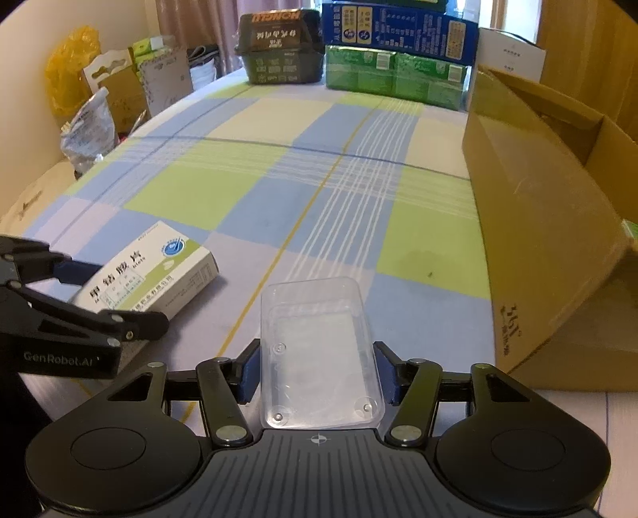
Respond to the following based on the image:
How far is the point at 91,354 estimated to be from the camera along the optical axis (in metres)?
0.098

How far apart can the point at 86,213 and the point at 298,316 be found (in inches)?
13.38

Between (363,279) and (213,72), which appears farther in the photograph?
(213,72)

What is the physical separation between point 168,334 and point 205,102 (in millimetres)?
511

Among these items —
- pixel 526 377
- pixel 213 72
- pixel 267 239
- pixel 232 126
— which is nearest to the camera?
pixel 526 377

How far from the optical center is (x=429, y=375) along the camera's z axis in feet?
0.279

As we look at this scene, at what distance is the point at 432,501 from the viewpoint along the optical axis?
3.8 cm

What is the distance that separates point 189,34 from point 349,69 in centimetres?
159.6

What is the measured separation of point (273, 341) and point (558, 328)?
13.3 cm

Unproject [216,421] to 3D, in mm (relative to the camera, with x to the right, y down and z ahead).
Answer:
(-24, 34, 61)

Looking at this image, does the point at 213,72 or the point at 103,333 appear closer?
the point at 103,333

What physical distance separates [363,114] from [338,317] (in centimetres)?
39.5

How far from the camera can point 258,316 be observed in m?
0.199

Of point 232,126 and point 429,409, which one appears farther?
point 232,126

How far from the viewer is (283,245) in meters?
0.242

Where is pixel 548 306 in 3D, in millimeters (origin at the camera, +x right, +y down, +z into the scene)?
(112, 15, 114)

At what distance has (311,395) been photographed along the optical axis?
11.2cm

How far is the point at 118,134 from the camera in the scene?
0.963m

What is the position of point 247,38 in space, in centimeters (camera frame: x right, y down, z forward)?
(-14.2, -47.8, 44.9)

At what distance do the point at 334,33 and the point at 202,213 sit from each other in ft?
1.411

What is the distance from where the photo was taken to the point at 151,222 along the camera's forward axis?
27.1 centimetres

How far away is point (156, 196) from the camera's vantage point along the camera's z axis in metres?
0.300

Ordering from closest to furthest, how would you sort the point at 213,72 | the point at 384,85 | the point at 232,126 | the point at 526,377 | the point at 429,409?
the point at 429,409, the point at 526,377, the point at 232,126, the point at 384,85, the point at 213,72
